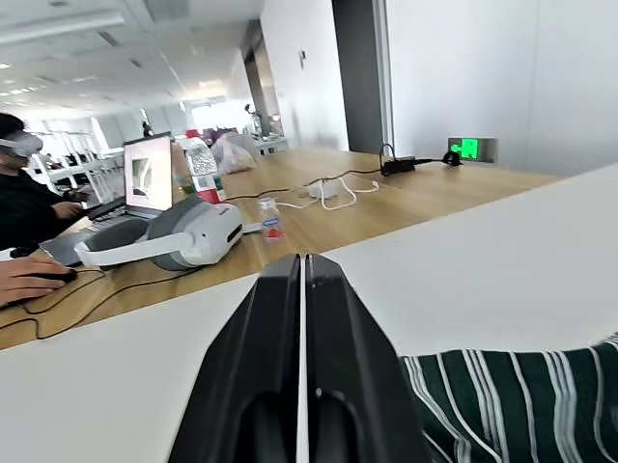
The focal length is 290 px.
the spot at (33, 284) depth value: 529 millimetres
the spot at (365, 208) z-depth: 660 millimetres
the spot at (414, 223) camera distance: 537 millimetres
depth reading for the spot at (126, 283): 523 millimetres
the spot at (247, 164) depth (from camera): 1417 millimetres
